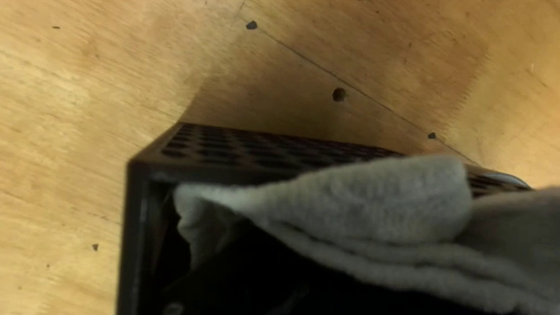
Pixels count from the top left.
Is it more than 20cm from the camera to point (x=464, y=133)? yes
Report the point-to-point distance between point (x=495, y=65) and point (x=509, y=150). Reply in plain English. My estimate is 6.6cm.
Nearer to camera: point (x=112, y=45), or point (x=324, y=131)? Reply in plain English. Point (x=112, y=45) is nearer.
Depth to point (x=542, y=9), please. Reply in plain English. Looks like 23.5cm.
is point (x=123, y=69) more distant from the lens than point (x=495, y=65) no
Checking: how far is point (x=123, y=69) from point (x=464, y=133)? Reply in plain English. It's about 23.2cm.
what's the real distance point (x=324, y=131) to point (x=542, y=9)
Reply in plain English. My estimate is 17.9cm.
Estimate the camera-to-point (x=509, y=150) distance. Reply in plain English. Estimated at 25.3cm.
